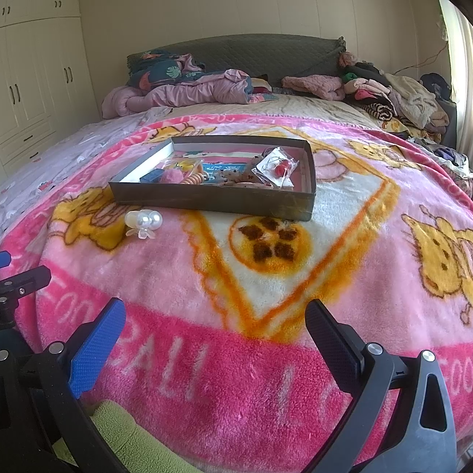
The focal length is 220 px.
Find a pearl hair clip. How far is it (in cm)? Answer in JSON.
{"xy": [143, 223], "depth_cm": 24.8}
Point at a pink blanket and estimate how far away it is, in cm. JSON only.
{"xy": [363, 255], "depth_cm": 20.4}
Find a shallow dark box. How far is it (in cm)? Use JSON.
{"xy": [210, 200], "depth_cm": 28.1}
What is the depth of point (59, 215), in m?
0.311
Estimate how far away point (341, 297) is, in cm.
17.8
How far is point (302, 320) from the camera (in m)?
0.172
